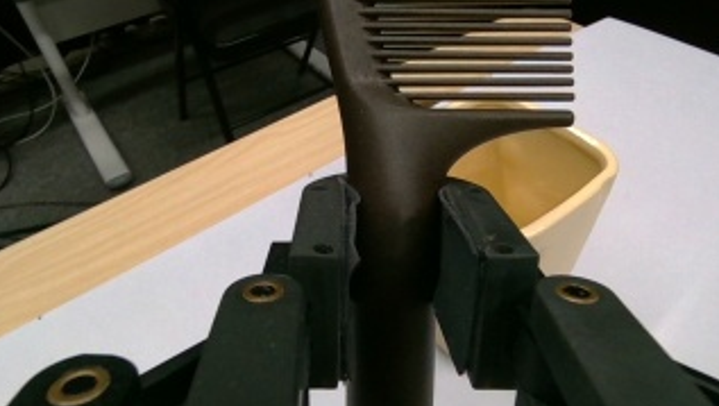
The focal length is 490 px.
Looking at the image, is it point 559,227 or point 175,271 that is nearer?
point 559,227

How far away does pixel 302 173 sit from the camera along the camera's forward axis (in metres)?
0.41

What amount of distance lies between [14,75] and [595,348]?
1984 millimetres

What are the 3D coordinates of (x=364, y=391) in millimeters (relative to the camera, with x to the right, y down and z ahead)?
(1, 39, 101)

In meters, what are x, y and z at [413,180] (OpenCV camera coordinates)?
(0.011, -0.005, 0.099)

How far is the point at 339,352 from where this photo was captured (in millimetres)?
81

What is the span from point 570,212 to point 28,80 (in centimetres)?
191.9

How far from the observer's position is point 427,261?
10.1 cm

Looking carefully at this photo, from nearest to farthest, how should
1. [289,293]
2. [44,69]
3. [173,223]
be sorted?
[289,293], [173,223], [44,69]

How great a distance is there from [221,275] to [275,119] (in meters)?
1.22

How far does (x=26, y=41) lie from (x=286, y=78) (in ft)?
2.56

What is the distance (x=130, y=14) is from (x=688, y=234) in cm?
154.6

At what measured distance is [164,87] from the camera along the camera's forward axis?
1.64 metres

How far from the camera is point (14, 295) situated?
32.7 cm

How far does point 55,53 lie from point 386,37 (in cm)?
154.8

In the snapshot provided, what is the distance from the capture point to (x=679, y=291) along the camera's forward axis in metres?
0.29

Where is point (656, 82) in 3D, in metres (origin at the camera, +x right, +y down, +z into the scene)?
(0.272, -0.110, 0.452)

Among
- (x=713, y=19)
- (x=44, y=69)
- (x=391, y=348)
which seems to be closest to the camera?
(x=391, y=348)

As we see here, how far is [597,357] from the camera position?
0.193ft

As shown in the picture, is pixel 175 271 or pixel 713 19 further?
pixel 713 19

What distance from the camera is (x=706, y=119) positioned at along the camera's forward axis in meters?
0.41

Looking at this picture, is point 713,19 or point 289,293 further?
point 713,19

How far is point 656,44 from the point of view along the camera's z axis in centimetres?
50.3
